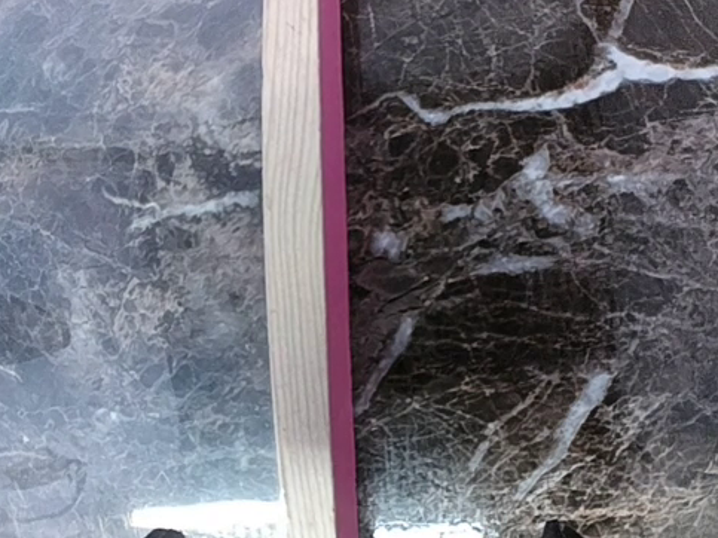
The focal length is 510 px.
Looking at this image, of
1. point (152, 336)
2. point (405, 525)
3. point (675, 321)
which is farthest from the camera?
point (152, 336)

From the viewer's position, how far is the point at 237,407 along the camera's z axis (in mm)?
146

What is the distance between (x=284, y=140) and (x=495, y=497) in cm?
11.3

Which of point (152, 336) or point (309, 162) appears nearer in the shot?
point (309, 162)

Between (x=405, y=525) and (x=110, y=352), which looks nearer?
(x=405, y=525)

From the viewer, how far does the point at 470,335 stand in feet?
0.418

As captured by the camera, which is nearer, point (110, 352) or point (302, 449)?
point (302, 449)

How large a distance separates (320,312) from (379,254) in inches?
0.85

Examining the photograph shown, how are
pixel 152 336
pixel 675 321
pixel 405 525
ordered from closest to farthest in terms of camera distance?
pixel 675 321
pixel 405 525
pixel 152 336

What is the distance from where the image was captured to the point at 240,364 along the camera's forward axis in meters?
0.145

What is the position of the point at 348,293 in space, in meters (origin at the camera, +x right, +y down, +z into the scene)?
(-0.003, 0.007, 0.136)

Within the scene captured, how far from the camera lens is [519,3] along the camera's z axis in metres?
0.121

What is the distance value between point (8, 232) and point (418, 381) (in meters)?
0.170

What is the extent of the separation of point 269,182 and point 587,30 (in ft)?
0.317

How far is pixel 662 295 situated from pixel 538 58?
0.069m

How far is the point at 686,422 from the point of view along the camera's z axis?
4.39 inches

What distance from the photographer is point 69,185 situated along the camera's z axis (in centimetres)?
16.3

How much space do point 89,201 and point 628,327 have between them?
0.172 metres

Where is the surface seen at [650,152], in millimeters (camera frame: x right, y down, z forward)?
(74, -31, 114)

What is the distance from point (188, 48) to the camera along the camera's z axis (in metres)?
0.148

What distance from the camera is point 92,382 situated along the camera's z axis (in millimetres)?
162

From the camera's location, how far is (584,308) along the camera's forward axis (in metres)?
0.119

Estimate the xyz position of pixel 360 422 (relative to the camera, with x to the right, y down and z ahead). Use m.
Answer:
(0.000, 0.042, 0.136)
